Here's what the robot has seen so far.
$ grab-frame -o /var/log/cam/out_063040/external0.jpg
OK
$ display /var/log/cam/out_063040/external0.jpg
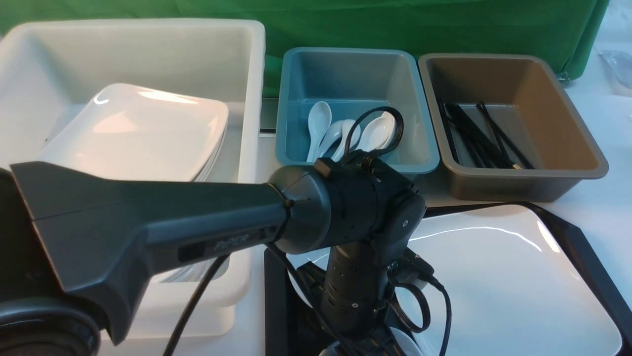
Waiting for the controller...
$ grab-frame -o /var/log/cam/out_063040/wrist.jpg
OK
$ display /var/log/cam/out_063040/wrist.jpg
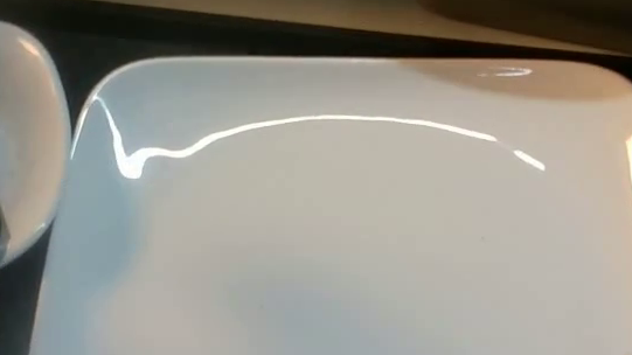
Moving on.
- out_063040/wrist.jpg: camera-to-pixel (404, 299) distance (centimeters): 40.8
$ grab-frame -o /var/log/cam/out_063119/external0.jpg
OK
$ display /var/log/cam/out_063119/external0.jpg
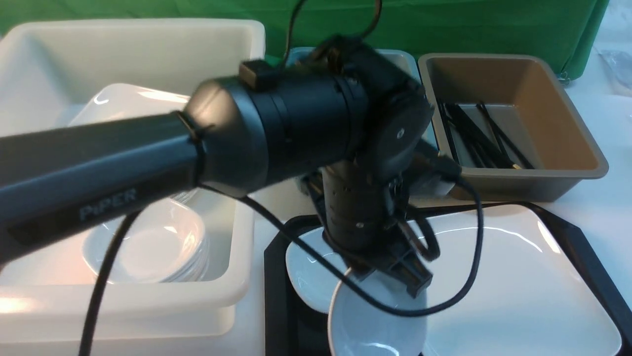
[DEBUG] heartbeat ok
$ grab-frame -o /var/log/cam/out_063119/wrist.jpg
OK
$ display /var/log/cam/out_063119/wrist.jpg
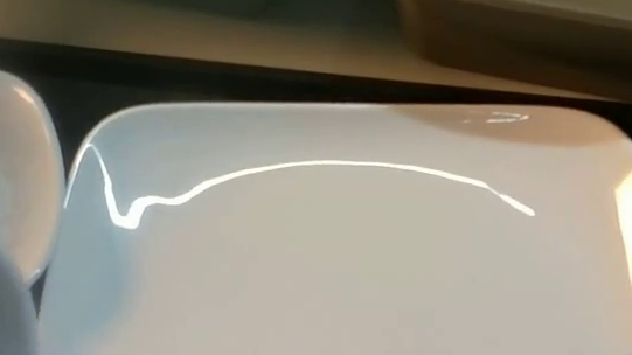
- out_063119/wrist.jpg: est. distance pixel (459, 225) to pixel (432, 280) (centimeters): 2.7
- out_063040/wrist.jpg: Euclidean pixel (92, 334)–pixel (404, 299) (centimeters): 12.0
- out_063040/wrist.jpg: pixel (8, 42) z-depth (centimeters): 44.5
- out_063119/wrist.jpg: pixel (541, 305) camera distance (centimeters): 41.4
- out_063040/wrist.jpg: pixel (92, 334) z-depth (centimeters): 40.3
